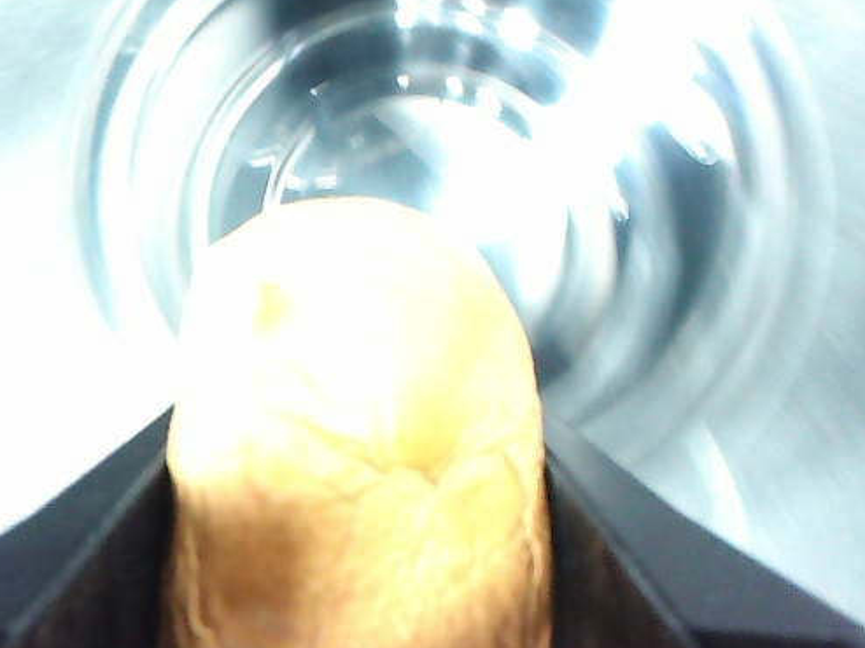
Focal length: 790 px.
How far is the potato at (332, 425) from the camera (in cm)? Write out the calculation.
Real size ~ 4.4 cm
Edges: (170, 425), (541, 425)
Apparent size = 541 - 170 = 371 px
Distance = focal length * real size / apparent size = 790 * 4.4 / 371 = 9.4 cm
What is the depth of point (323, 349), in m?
0.09
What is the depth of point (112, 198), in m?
0.27
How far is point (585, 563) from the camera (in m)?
0.08
